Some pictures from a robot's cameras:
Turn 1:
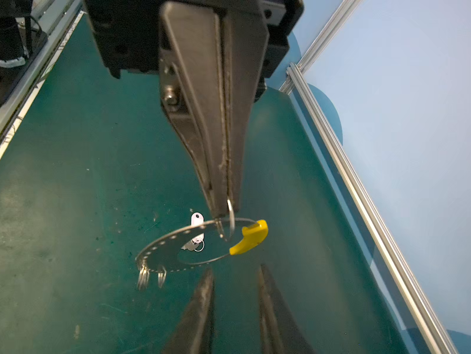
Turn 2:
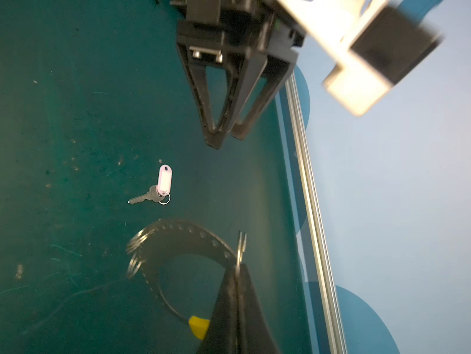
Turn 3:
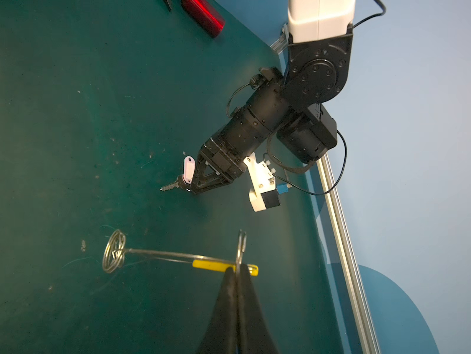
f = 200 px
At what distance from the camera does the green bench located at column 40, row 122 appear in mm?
228
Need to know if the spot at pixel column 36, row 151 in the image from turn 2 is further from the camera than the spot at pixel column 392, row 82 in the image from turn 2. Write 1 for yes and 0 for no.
1
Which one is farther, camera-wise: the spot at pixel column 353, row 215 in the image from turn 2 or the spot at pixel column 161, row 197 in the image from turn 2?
spot at pixel column 353, row 215 in the image from turn 2
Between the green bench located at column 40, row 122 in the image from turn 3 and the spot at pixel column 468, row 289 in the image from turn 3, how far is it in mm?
777
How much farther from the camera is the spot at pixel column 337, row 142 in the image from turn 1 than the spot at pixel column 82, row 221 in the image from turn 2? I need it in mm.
345
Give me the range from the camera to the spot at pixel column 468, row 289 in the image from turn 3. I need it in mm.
424
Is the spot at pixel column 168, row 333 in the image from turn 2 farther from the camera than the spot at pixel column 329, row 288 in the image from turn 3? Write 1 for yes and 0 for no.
0
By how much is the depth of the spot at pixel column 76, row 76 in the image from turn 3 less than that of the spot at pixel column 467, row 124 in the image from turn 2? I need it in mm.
162
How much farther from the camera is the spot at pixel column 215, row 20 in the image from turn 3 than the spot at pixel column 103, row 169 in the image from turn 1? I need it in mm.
147
